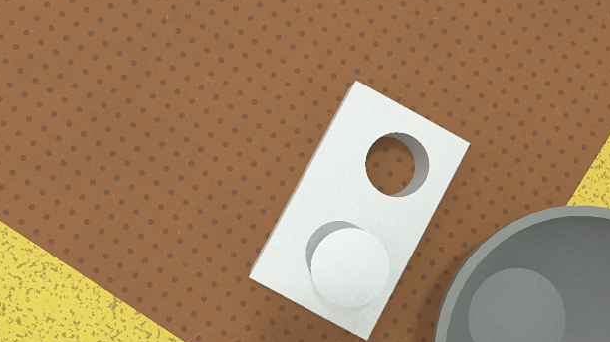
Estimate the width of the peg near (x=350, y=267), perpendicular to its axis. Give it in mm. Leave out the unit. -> 30
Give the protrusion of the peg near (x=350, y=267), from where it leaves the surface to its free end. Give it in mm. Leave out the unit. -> 33
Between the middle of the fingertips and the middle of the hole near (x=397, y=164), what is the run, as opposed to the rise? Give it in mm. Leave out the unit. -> 74
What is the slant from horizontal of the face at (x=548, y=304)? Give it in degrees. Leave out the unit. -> 0
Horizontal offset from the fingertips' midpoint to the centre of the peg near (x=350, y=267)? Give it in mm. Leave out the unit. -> 28
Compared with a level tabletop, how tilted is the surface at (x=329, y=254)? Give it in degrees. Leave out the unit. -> 0
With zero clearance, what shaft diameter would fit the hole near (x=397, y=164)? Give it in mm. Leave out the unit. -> 30
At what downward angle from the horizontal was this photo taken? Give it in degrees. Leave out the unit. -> 86
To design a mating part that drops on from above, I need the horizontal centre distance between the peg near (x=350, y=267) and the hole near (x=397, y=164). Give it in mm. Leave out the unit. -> 48
